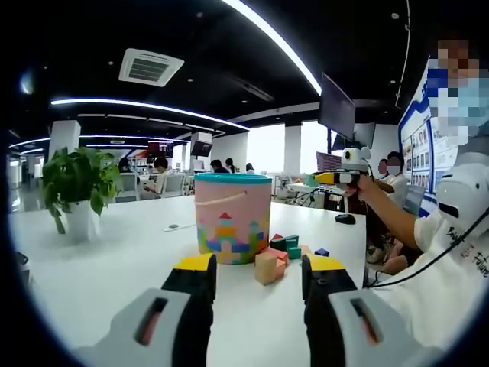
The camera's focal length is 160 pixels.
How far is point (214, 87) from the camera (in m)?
3.181
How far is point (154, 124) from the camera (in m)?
4.947
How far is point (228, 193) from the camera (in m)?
0.322
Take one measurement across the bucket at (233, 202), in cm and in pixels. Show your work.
Actual span ≈ 17.1 cm
Edges: (196, 219), (269, 219)
Span in pixels = 269 − 196 = 73 px
